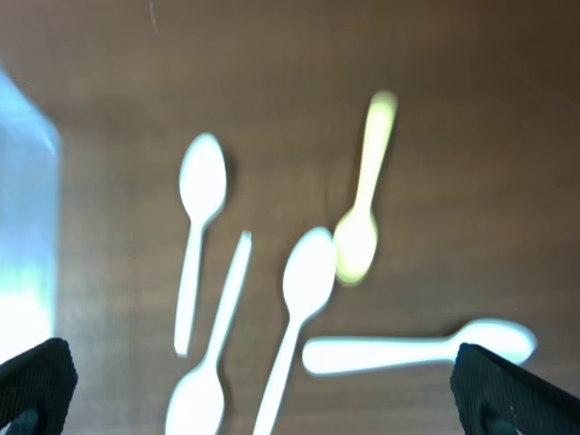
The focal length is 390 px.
Question: Does the gripper overshoot the yellow spoon near (355,237) with its fingertips when it advances 40cm in its pointing direction?
Answer: yes

Question: fingertips past the white spoon near (336,355) after moving the gripper 30cm forward?
Answer: yes

Question: Assuming the gripper does not move, does the white spoon near (336,355) need to slide leftward to line up with it?
Answer: yes

Question: Which way does the white spoon near (336,355) have to go in the picture to reach the yellow spoon near (355,237)? Up or down?
Answer: up

Question: is the yellow spoon near (355,237) on the right or left of the robot hand in this shot?
Answer: right

